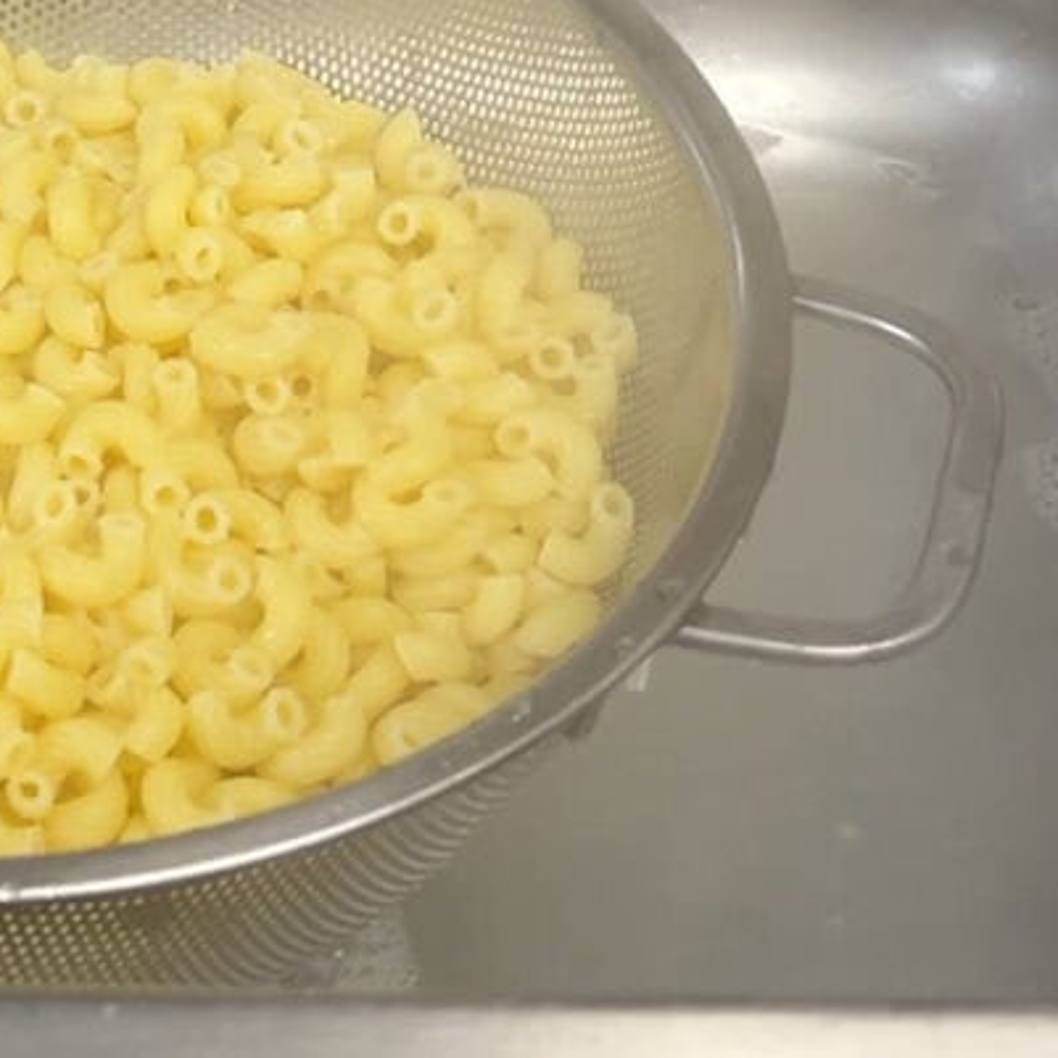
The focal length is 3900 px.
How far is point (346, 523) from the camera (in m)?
0.632
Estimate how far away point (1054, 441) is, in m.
0.722
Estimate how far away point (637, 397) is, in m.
0.642
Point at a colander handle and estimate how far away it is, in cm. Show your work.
Pixel: (943, 521)
Edge pixels: (829, 660), (953, 336)
Apparent span = √((953 - 829)² + (660 - 336)²) = 347 px
Real span ≈ 5.1 cm
Depth = focal length · real span / apparent span = 3900 · 5.1 / 347 = 57.3 cm
